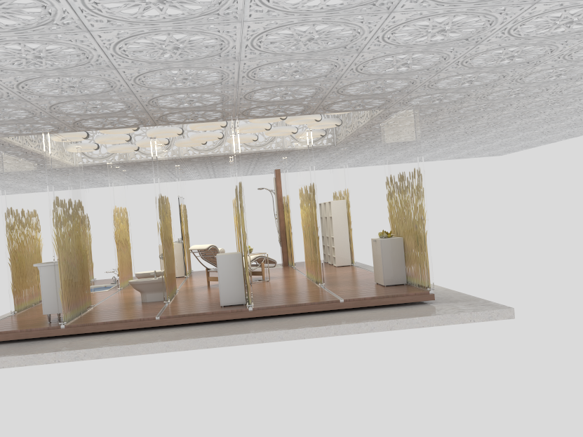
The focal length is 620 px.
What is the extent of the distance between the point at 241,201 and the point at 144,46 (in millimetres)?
3234

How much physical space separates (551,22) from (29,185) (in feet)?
29.2

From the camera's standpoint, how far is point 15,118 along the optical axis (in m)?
8.15

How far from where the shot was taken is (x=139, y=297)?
10.9 meters

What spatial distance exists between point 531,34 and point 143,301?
6891 mm

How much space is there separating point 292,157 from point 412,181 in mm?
8108

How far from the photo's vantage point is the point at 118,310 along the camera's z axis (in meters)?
9.28

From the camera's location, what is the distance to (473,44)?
6507mm

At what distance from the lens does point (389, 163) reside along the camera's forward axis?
1010cm

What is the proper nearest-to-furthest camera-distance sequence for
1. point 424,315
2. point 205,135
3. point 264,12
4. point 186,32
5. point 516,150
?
point 264,12
point 186,32
point 424,315
point 205,135
point 516,150

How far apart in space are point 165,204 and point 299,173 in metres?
2.72

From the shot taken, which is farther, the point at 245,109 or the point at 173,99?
the point at 245,109

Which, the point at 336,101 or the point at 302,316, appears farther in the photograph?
the point at 336,101

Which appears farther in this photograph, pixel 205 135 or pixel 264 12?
pixel 205 135

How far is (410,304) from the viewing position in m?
8.73

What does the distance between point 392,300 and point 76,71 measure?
4985mm

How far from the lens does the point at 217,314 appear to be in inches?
326

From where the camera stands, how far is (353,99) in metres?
9.04

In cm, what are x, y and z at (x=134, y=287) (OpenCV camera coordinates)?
(-256, 112, 1004)

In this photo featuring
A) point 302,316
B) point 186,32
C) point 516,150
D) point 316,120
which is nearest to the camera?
point 186,32

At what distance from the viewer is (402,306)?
28.2 feet

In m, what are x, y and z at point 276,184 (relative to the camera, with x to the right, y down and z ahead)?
(-0.37, -0.85, 15.38)

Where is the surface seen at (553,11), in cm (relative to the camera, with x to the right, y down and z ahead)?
(231, -183, 561)
